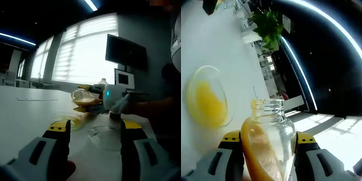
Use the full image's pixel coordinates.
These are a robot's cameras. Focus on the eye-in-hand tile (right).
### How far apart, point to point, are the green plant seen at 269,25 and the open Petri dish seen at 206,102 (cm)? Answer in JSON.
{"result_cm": 55.9}

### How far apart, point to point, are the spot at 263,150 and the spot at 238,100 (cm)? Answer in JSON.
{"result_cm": 16.9}

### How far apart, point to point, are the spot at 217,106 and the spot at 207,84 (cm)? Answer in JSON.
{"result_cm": 4.2}

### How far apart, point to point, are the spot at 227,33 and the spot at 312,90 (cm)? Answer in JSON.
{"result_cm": 405.2}

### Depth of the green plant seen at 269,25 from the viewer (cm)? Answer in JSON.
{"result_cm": 40.1}

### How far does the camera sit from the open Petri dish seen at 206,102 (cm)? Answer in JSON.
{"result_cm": 8.9}

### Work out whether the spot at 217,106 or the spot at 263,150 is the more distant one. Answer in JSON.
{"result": "spot at 217,106"}

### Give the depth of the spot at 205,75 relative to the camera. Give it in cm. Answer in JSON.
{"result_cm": 9.9}

